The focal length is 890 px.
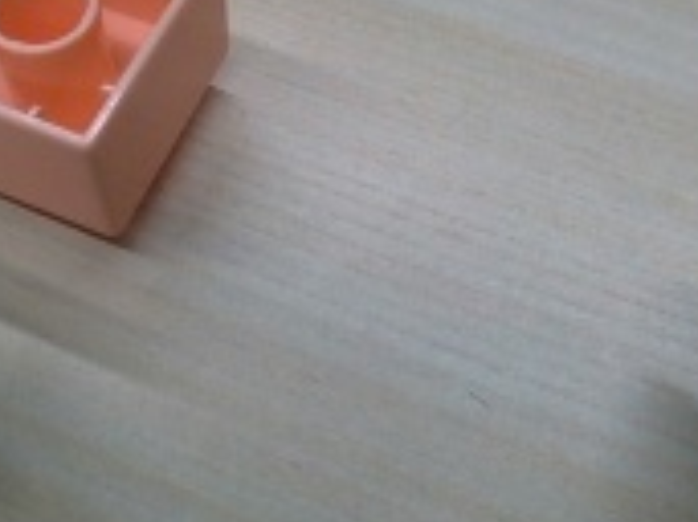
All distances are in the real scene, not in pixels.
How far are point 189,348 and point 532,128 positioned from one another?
54 millimetres

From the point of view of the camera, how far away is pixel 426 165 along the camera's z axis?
0.117 meters

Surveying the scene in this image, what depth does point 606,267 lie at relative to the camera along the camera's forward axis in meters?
0.112

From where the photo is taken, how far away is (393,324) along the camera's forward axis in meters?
0.107

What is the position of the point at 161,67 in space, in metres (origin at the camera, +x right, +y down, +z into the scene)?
(-0.021, -0.022, 0.098)

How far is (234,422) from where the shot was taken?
100mm

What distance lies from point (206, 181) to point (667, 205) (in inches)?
2.31

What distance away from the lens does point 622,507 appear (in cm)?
9.9

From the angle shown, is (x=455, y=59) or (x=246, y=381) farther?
(x=455, y=59)

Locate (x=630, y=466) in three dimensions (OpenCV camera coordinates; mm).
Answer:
(30, 23, 101)

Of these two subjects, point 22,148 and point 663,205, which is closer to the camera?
point 22,148

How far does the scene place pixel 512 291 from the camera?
0.110 m

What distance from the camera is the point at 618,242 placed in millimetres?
114

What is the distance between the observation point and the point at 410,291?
0.109 meters

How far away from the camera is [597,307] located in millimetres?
110

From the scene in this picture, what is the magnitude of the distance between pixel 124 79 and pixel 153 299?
0.028 meters

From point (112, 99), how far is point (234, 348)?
0.032 metres

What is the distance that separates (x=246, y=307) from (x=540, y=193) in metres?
0.041

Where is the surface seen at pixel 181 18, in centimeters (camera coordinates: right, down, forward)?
(-1.9, -2.7, 9.8)

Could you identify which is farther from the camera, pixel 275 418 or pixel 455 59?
pixel 455 59

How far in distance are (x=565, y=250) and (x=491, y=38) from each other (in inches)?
1.34
